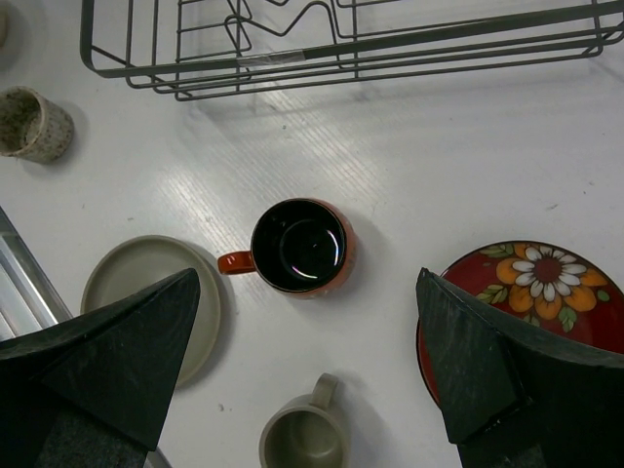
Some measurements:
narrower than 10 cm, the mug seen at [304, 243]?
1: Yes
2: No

1

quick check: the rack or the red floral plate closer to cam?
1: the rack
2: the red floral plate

2

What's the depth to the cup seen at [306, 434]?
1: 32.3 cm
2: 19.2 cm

1

